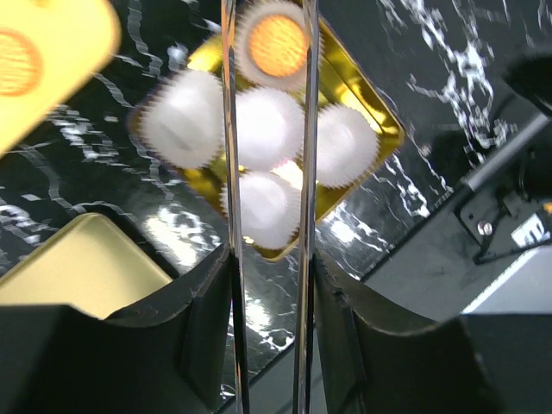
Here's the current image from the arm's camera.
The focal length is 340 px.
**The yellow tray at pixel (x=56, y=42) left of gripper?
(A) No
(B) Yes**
B

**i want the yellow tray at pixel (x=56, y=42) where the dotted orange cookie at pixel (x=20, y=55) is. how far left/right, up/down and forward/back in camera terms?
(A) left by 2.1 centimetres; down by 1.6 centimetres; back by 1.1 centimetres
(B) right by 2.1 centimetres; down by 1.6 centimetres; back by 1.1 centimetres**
A

